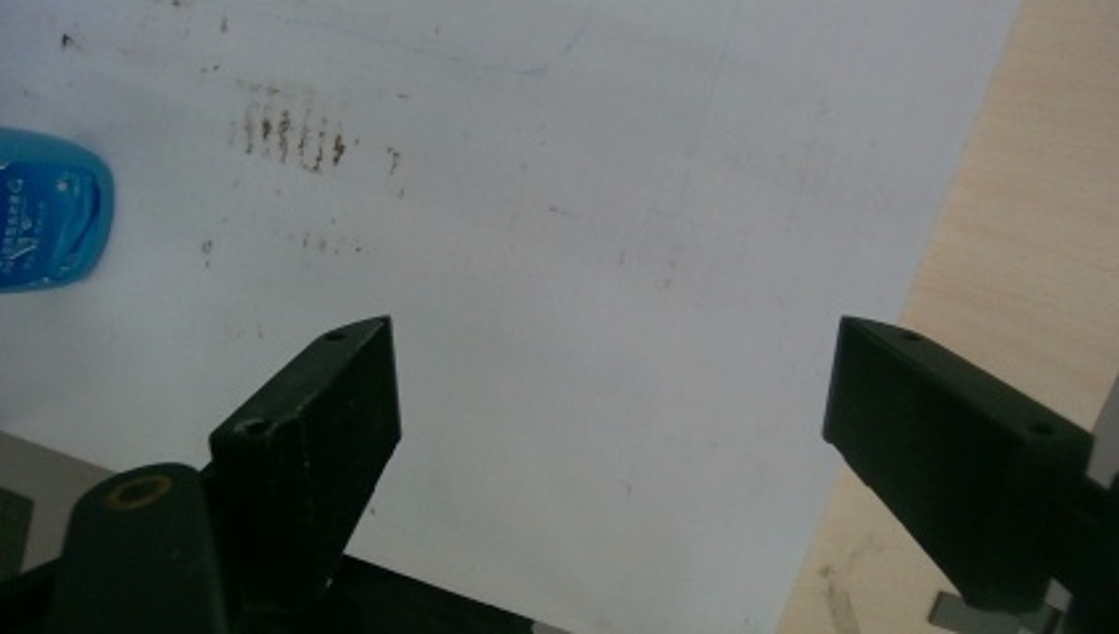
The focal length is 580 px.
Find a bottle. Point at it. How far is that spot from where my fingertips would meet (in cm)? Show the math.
Where the fingertips would meet: at (604, 350), depth ~ 11.2 cm
Bottle: at (46, 210), depth ~ 30.9 cm
Ahead = object depth - fingertip depth = 30.9 - 11.2 = 19.7 cm
Right of the fingertips ~ -28.7 cm
Down from the fingertips ~ -6.4 cm
Straight-line distance = sqrt(ahead**2 + right**2 + down**2) = sqrt(19.7**2 + (-28.7)**2 + (-6.4)**2) = 35.4 cm
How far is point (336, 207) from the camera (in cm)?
32.4
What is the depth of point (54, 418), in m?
0.375
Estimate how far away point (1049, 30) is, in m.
0.263
